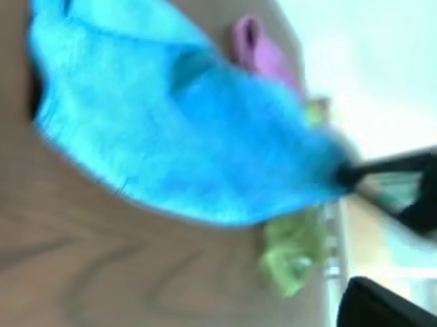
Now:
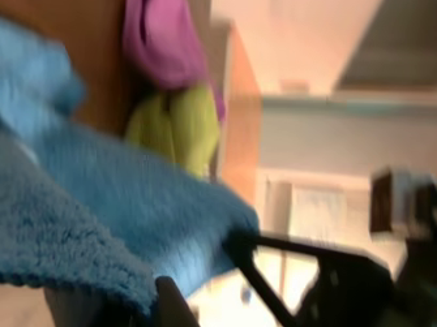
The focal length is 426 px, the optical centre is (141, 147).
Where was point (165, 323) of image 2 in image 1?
on the gripper
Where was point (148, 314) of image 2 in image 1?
on the gripper
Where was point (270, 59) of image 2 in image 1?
[375, 123]
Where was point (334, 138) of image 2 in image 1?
out of view
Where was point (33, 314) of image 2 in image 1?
[199, 254]
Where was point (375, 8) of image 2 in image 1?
out of view
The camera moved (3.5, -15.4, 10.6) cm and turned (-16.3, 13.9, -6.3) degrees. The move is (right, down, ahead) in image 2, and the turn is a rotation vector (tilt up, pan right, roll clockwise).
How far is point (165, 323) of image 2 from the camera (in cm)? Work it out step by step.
Match in image 1: it moves with the camera, so can't triangulate
Depth by eye ≈ 7.0 cm
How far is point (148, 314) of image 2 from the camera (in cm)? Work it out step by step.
Match in image 1: it moves with the camera, so can't triangulate
Depth by eye ≈ 7.6 cm
